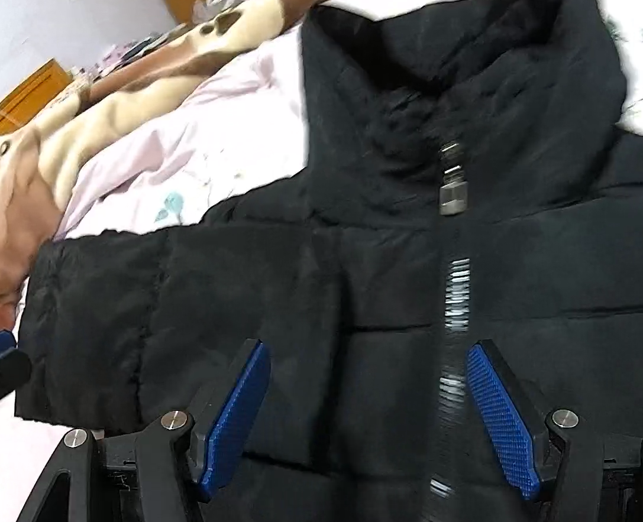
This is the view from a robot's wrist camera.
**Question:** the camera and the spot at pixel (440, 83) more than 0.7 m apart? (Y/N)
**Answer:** N

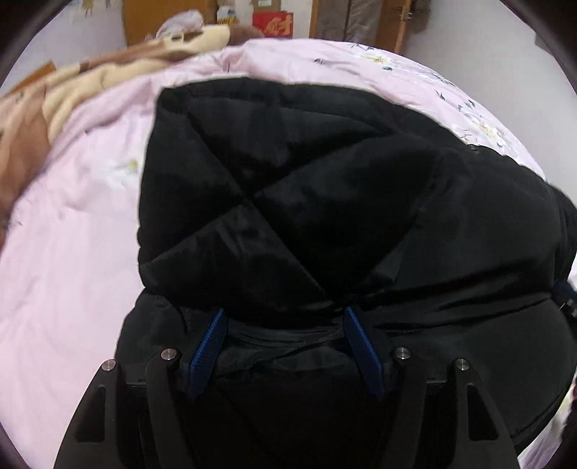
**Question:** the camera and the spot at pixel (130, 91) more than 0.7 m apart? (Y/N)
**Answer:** N

